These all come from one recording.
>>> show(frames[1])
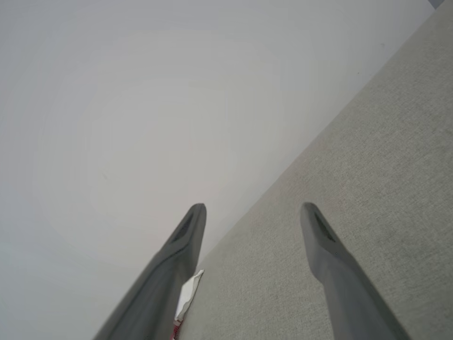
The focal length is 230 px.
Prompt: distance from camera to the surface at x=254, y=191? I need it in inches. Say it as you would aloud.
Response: twenty-six inches

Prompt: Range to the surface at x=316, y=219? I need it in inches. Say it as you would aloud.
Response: four inches

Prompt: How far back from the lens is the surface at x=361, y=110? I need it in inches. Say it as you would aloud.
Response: twelve inches

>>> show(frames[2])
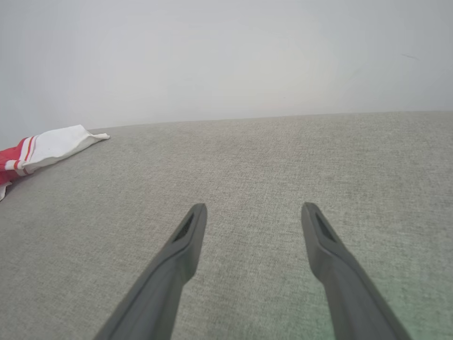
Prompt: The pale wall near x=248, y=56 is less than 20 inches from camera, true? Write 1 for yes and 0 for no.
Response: 1

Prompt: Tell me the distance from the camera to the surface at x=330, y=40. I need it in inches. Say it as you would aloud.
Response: fourteen inches

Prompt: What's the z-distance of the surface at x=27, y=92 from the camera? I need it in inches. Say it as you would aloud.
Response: twenty-eight inches

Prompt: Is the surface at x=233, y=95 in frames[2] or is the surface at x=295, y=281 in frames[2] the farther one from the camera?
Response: the surface at x=233, y=95 in frames[2]

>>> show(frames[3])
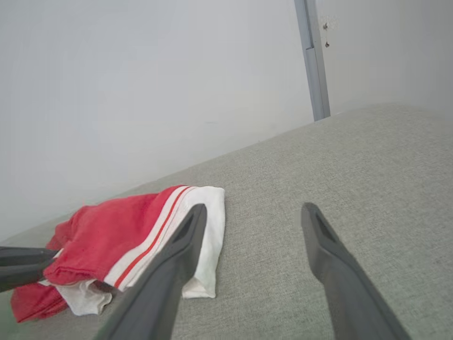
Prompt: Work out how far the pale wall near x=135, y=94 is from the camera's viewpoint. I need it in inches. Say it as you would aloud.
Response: twenty inches

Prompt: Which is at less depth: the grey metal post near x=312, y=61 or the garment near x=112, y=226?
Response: the garment

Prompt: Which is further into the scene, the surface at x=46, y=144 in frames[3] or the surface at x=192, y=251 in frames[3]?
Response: the surface at x=46, y=144 in frames[3]

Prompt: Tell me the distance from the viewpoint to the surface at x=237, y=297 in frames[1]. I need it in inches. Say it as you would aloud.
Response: fourteen inches

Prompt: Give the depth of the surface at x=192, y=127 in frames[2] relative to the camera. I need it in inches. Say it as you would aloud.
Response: fourteen inches

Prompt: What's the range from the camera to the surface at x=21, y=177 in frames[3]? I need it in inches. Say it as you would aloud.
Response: twenty-two inches

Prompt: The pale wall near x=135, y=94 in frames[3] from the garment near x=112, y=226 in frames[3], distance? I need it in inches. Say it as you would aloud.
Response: fourteen inches

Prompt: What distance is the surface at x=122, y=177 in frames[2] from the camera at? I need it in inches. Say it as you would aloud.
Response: ten inches

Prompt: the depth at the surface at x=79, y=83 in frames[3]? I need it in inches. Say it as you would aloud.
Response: nineteen inches

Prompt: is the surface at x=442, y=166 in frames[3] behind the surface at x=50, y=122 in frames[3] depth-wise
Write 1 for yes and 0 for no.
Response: 0

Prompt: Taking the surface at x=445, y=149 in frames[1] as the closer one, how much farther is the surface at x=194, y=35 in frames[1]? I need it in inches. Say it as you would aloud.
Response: twelve inches

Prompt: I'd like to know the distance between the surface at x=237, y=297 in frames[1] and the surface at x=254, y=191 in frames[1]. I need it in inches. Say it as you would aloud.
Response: fourteen inches

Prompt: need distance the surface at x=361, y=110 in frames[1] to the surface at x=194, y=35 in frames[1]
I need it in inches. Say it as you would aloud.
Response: fourteen inches

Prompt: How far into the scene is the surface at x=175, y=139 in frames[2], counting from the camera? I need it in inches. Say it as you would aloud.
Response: twelve inches

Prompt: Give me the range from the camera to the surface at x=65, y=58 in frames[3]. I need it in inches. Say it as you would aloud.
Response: nineteen inches

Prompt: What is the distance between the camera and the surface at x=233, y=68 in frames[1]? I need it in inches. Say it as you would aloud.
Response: twenty inches

